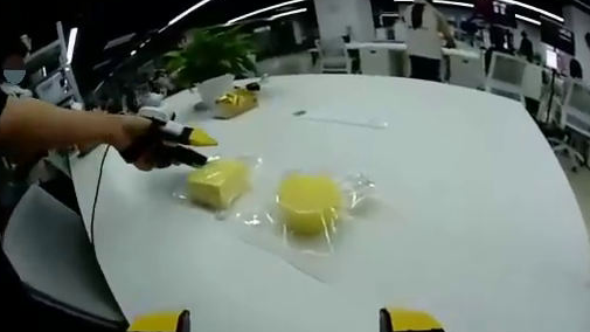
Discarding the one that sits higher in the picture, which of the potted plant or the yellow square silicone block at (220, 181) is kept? The yellow square silicone block.
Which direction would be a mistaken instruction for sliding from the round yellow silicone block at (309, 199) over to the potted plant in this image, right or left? Right.
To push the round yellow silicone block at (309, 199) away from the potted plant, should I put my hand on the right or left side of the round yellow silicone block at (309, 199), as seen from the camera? Left.
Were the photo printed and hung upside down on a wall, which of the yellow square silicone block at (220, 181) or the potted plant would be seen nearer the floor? The potted plant.
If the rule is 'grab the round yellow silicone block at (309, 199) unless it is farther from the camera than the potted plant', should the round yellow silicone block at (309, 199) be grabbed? Yes.
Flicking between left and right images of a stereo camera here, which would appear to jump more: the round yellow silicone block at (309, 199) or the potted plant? The round yellow silicone block.
